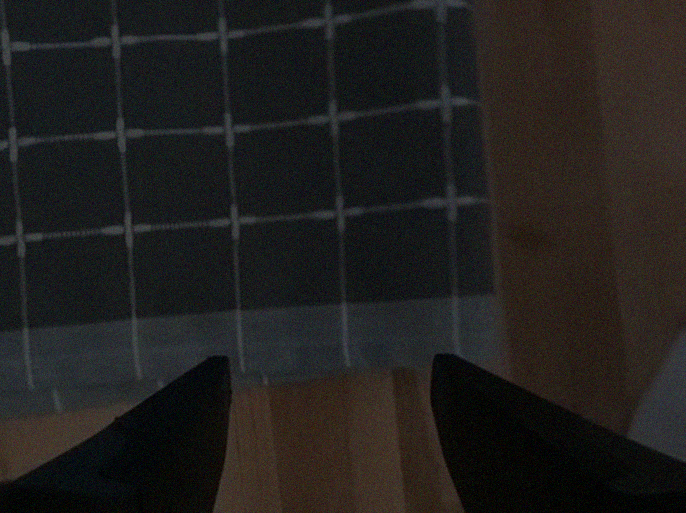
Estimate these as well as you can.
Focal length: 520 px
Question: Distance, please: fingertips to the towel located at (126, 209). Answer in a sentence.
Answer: From the fingertips, the distance to the towel located at (126, 209) comes to 3.9 inches.

